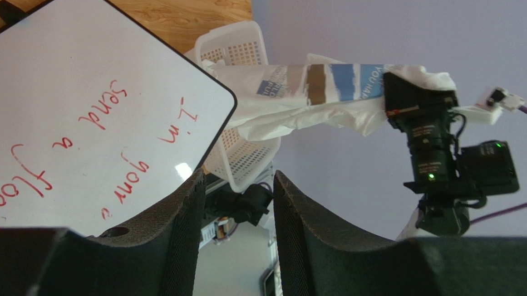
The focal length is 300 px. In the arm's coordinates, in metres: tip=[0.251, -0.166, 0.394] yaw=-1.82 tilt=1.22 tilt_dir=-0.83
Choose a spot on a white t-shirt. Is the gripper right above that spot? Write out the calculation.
White t-shirt: at (314, 95)
Spot straight below the gripper: (12, 155)
Gap right in the picture ≈ 0.377 m
Gap up in the picture ≈ 0.102 m
Picture right, in the arm's axes = (cos(yaw), sin(yaw)) = (cos(-1.82), sin(-1.82)) = (-0.247, -0.969)
Picture up, in the arm's axes = (-sin(yaw), cos(yaw)) = (0.969, -0.247)
Move = gap right * picture right + gap up * picture up = 0.377 * (-0.247, -0.969) + 0.102 * (0.969, -0.247) = (0.006, -0.391) m
Target = tip + move = (0.251, -0.166) + (0.006, -0.391) = (0.257, -0.557) m
Length of the move = sqrt(0.006^2 + (-0.391)^2) = 0.391 m
Lined up (within 0.02 m)? 0.391 >= 0.02, so no
